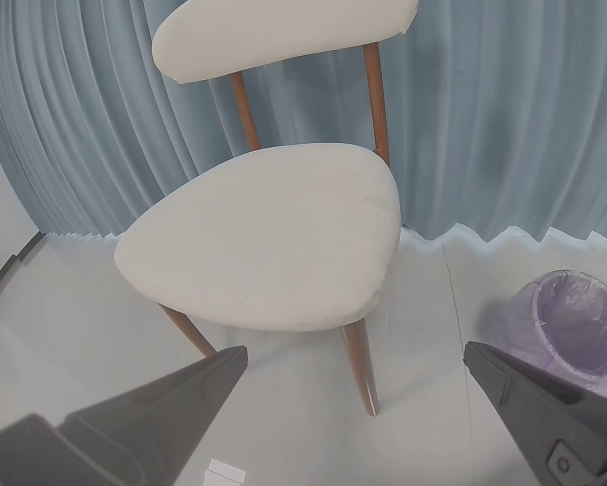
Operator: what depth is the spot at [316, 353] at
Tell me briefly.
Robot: About 577 millimeters.
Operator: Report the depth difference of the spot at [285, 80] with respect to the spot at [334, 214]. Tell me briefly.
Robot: About 256 millimeters.
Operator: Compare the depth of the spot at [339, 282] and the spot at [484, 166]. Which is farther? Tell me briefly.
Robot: The spot at [484, 166].
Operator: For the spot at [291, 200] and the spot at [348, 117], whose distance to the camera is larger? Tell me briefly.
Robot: The spot at [348, 117] is deeper.
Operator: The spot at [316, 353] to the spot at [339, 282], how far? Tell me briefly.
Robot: 475 millimeters
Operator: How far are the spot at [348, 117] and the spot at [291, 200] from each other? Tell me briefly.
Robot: That's roughly 444 millimeters.
